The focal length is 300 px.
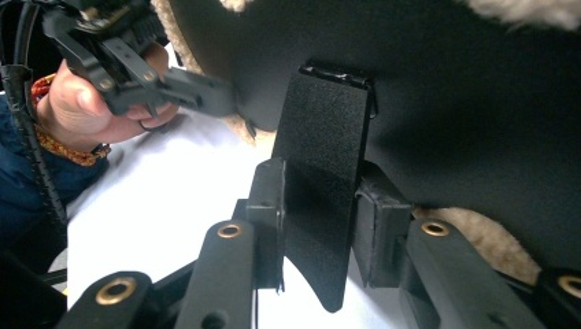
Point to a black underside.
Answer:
(481,103)

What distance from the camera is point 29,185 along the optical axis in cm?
27.1

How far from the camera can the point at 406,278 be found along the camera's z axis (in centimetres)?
7.1

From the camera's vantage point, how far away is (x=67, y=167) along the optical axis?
0.28 m

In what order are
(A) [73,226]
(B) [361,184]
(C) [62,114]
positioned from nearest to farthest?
(B) [361,184] < (C) [62,114] < (A) [73,226]

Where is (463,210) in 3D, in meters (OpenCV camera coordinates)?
(0.069, 0.018, 0.118)

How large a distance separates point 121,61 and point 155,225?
0.363 feet

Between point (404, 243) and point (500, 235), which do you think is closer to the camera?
point (404, 243)

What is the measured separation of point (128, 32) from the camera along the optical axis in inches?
7.78

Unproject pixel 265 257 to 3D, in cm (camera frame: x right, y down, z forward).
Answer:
(-0.6, 2.3, 7.4)

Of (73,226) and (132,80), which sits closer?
(132,80)

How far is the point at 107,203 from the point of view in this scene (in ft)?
0.86

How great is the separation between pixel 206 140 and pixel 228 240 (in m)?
0.19

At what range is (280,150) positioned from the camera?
0.11 metres

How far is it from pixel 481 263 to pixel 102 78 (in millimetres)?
199

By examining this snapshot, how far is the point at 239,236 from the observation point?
0.07 meters

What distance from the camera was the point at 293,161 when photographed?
0.328ft

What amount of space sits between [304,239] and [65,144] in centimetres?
27.2
